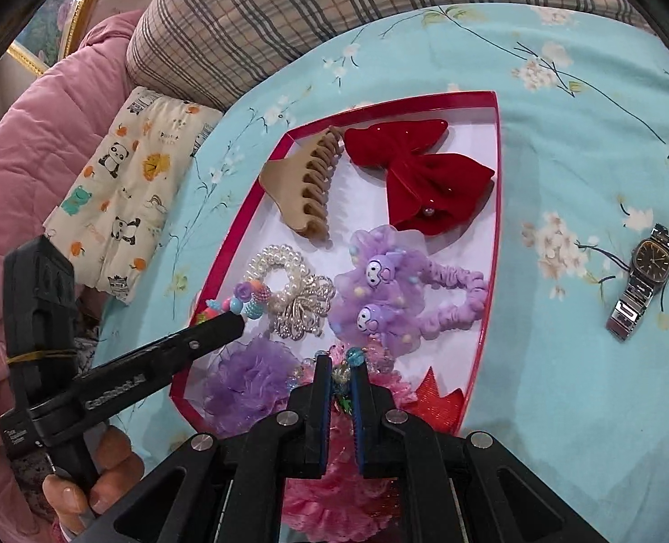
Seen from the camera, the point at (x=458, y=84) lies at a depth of 188mm.
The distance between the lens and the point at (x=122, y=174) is 411mm.
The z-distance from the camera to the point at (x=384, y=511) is 73mm.
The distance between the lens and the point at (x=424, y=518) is 37mm.
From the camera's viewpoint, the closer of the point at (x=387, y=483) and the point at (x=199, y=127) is the point at (x=387, y=483).
